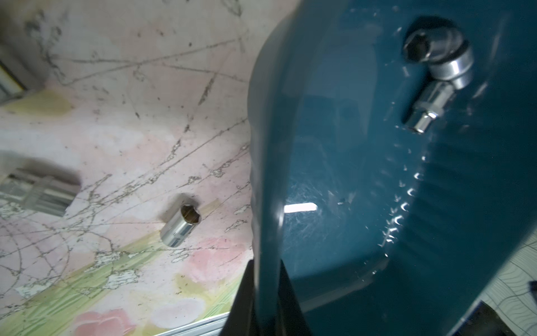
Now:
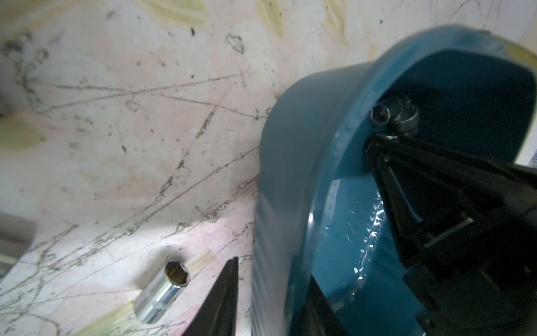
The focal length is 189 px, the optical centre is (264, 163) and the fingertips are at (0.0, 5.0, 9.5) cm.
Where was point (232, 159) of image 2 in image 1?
[233, 123]
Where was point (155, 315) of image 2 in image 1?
[176, 242]
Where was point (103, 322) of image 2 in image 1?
[141, 242]
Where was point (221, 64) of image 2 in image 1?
[218, 30]
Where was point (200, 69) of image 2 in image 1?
[197, 37]
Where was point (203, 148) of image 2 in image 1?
[206, 114]
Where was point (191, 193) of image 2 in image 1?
[198, 152]
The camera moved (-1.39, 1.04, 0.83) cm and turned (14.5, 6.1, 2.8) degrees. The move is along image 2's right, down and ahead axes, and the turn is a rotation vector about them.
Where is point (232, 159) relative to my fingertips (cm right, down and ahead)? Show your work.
Match in image 1: (233, 123)
Lens distortion: small
With the camera's turn undone = (233, 123) rotated by (-14.5, -6.1, -2.8) degrees = (212, 173)
Disparity in x = 212 - 232 = -20 px
Pixels from centre = 212 - 264 = -52 px
Depth = (focal length · move right - pixels from centre · move ahead) / disparity = (189 · (-1.39) - (-52) · 0.83) / (-20) = (-262.71 - (-43.16)) / (-20) = -219.55 / (-20) = 11.0 cm
Right of the camera = (x - centre x) · depth / focal length = (232 - 264) · 11.0 / 189 = -1.9 cm
Down from the camera = (y - centre y) · depth / focal length = (159 - 163) · 11.0 / 189 = -0.2 cm
Offset = (right, down, depth) - fingertips = (-1.9, -0.2, 11.0) - (0.0, 5.0, 9.5) = (-1.9, -5.2, 1.5) cm
Would closing now pinch that exact spot? no
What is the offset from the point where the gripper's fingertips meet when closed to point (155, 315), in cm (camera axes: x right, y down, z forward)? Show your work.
Match in image 1: (176, 242)
Lens distortion: small
With the camera's turn undone = (176, 242) rotated by (-14.5, -6.1, -2.8) degrees = (139, 320)
Disparity in x = 139 - 155 = -16 px
Pixels from centre = 139 - 264 = -125 px
Depth = (focal length · move right - pixels from centre · move ahead) / disparity = (189 · (-1.39) - (-125) · 0.83) / (-16) = (-262.71 - (-103.75)) / (-16) = -158.96 / (-16) = 9.9 cm
Right of the camera ≈ -5.8 cm
Down from the camera ≈ 7.5 cm
Offset = (right, down, depth) - fingertips = (-5.8, 7.5, 9.9) - (0.0, 5.0, 9.5) = (-5.8, 2.5, 0.4) cm
Would closing now pinch that exact spot? no
